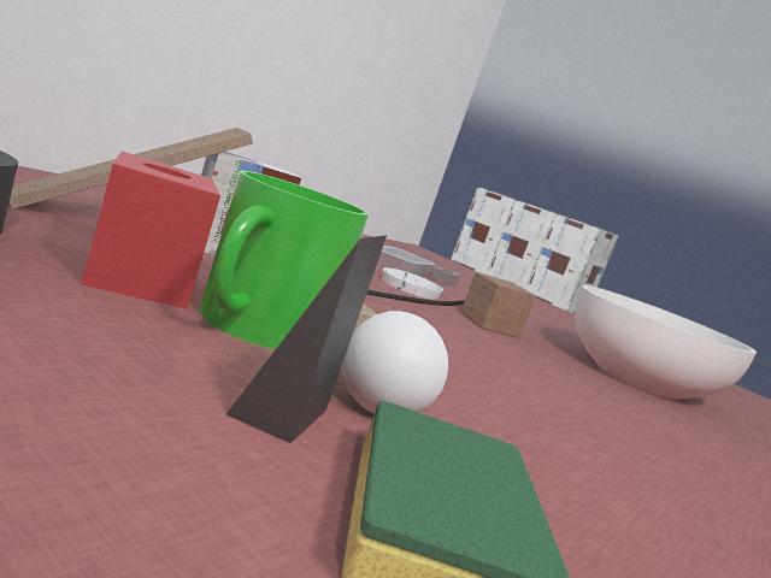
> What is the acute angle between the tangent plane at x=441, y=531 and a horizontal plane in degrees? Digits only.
0
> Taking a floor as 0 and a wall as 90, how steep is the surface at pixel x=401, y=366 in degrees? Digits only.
74
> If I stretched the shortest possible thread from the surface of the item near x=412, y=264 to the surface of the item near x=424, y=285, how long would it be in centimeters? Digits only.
6
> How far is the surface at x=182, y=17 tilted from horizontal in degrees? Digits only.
90
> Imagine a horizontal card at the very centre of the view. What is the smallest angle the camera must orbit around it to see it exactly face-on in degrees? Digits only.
80
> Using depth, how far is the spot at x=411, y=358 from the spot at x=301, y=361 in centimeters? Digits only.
7
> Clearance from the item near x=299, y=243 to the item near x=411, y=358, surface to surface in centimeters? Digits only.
5
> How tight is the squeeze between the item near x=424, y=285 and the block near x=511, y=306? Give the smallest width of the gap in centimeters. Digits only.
4
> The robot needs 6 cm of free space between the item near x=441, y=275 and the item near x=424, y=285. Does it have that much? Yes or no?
Yes
